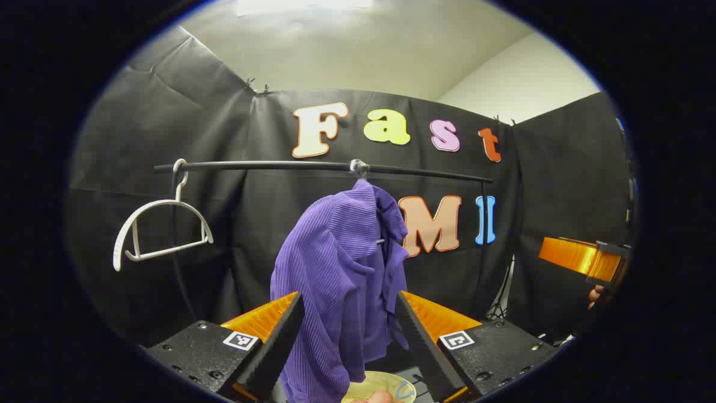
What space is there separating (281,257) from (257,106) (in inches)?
38.06

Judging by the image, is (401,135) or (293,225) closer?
(293,225)

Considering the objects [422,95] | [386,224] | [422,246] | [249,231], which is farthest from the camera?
[422,95]

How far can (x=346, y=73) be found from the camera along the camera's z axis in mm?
1633

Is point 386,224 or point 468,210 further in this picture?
point 468,210

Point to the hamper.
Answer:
[388,384]

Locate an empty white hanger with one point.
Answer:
(162,230)

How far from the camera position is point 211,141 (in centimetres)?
50.7

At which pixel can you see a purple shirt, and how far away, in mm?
(339, 275), 220 mm

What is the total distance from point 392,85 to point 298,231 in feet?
7.845

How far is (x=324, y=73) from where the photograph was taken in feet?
5.166

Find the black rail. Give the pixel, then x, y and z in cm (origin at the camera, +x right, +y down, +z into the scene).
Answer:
(327, 165), at (-5.3, -7.3, 33.6)

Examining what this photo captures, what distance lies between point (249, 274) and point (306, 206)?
38.8cm

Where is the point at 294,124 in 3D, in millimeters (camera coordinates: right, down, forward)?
(-288, -405, 784)

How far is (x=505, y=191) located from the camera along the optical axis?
0.857 metres

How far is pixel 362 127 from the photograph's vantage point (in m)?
0.813

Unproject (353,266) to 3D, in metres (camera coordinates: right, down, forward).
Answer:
(-0.005, 0.101, 0.249)

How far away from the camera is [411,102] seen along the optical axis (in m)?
0.885

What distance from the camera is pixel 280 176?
0.723 metres

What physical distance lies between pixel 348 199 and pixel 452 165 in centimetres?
76.9

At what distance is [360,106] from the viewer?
843 mm
